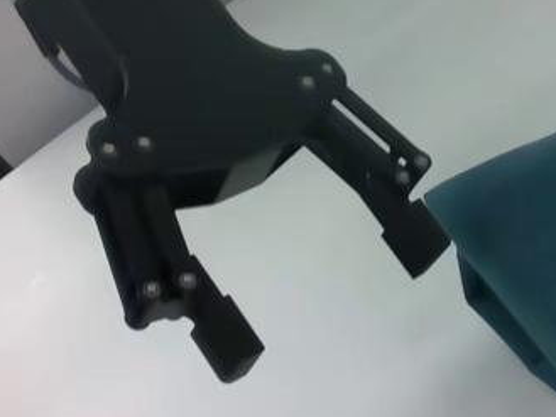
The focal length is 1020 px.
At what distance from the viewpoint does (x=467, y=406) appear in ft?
1.25

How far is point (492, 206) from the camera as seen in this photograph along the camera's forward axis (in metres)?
0.38

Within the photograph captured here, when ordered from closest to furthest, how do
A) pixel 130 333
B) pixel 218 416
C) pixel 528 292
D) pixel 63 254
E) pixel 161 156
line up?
pixel 161 156, pixel 528 292, pixel 218 416, pixel 130 333, pixel 63 254

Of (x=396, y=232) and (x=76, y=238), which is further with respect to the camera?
(x=76, y=238)

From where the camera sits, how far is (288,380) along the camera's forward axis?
0.45 meters

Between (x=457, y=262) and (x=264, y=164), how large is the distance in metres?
0.18

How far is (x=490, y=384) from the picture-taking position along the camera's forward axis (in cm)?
38.2

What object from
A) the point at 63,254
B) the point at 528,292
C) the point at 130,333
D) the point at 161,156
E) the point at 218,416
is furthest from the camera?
the point at 63,254

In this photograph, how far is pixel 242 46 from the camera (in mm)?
282

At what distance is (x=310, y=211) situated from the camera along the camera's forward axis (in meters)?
0.53

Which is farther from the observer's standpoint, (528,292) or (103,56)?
(528,292)

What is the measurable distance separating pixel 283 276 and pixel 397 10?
210 millimetres

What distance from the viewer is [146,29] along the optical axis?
27.5 cm

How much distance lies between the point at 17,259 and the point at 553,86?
15.09 inches

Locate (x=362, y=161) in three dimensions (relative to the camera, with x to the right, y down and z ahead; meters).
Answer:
(0.024, -0.014, 0.293)

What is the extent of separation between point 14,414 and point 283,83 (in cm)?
35.0

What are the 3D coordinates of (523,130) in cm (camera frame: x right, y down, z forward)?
(11.5, -3.6, 47.2)

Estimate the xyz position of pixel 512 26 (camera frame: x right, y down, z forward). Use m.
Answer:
(0.126, -0.098, 0.540)

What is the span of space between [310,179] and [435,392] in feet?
0.60

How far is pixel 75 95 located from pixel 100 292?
0.25 metres

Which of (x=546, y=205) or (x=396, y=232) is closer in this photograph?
(x=396, y=232)

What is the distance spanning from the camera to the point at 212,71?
0.28 m

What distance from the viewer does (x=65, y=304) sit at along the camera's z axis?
2.019 ft
